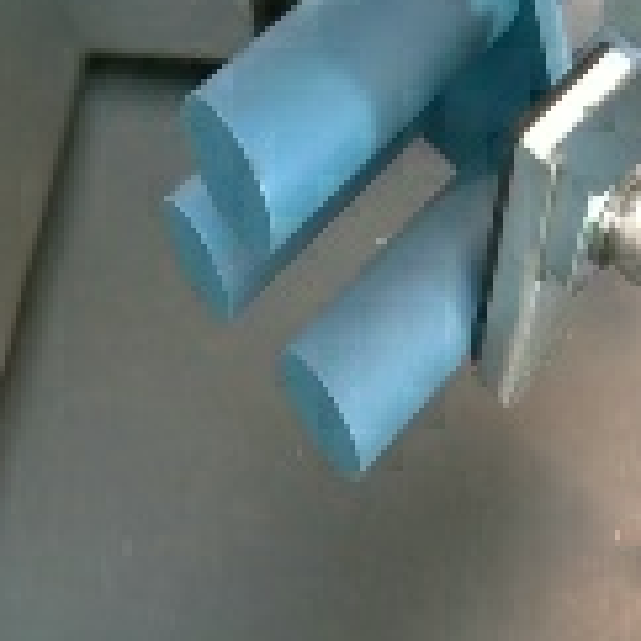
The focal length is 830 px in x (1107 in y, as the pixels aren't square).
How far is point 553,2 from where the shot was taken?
13.8 centimetres

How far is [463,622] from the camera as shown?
0.713 feet

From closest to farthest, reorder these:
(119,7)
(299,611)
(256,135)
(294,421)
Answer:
(256,135) → (299,611) → (294,421) → (119,7)

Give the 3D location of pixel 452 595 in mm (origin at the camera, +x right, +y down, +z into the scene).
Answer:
(36, 56, 221)

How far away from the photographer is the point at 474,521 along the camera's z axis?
232 mm

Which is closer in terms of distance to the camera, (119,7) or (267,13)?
(267,13)

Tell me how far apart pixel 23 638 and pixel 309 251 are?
0.413ft

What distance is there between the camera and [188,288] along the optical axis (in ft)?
0.888

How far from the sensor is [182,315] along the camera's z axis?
26.6 cm

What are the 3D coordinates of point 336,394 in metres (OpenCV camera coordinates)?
(0.002, 0.008, 0.122)

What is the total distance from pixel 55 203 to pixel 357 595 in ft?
0.482

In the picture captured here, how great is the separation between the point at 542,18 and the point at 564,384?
0.135 meters

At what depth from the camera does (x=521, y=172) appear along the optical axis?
0.376ft

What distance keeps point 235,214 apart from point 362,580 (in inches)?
4.68

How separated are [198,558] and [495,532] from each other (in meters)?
0.083

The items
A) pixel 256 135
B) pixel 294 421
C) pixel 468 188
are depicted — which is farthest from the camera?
pixel 294 421

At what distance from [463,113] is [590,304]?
5.15 inches

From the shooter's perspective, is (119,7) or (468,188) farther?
(119,7)

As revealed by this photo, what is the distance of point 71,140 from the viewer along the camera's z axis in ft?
0.986

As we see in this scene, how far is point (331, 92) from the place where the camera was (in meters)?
0.120

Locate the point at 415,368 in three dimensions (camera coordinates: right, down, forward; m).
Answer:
(0.015, 0.006, 0.128)

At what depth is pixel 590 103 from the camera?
4.40 inches

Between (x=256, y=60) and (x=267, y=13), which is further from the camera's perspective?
(x=267, y=13)
